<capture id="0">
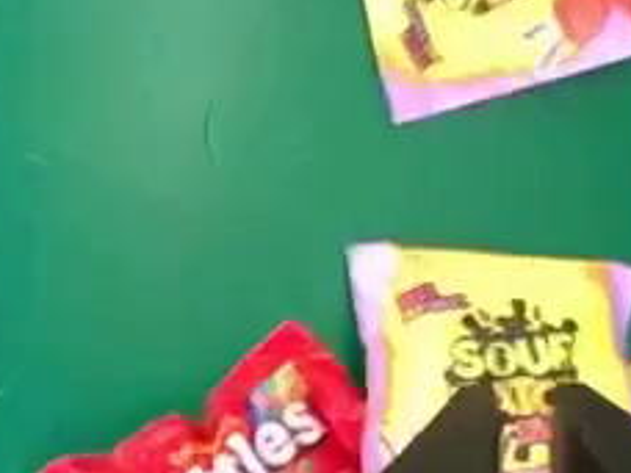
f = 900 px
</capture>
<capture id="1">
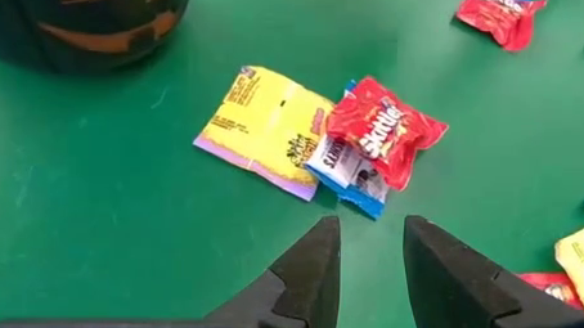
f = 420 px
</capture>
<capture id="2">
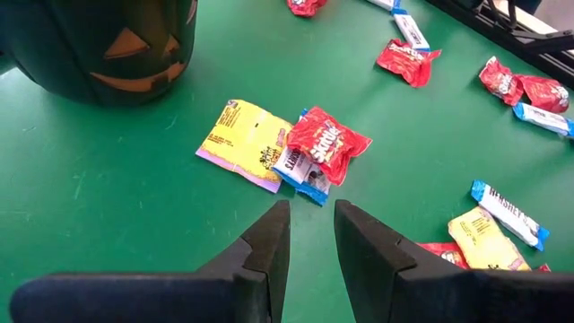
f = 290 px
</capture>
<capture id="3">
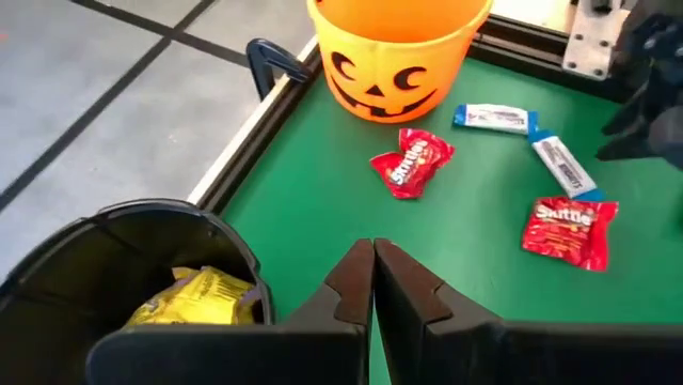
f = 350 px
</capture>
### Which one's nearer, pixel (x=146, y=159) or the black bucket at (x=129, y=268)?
The black bucket at (x=129, y=268)

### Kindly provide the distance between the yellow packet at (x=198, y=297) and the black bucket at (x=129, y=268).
6.2 cm

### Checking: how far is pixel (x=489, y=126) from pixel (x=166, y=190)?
129.6 cm

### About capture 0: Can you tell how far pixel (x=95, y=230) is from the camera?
22.7 cm

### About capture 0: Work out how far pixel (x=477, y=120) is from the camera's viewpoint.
24.9 cm

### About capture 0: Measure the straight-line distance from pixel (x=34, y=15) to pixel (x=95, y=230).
5.5 cm

